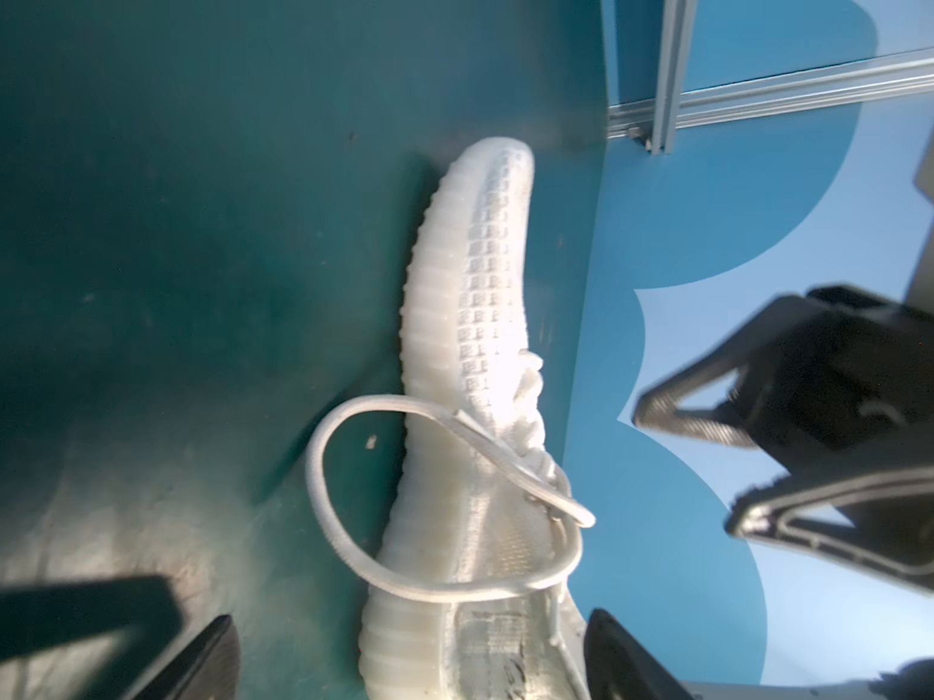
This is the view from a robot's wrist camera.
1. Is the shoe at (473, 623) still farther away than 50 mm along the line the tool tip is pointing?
No
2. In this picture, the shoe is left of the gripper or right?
right
